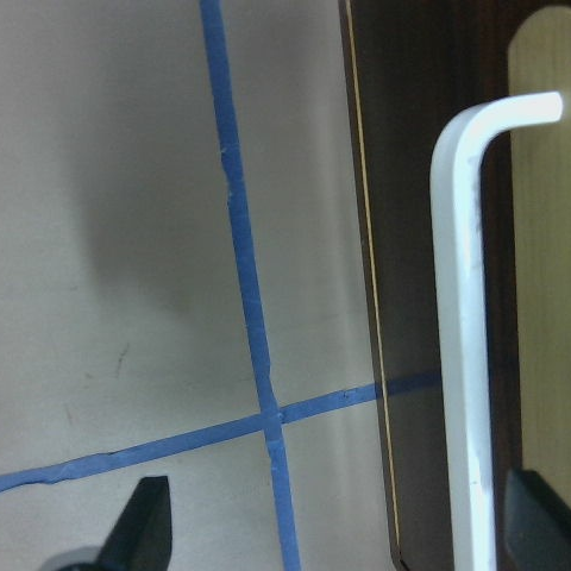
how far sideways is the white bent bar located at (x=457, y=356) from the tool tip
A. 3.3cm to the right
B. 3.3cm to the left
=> A. 3.3cm to the right
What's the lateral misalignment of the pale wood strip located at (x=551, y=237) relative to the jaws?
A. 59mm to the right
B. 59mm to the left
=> A. 59mm to the right
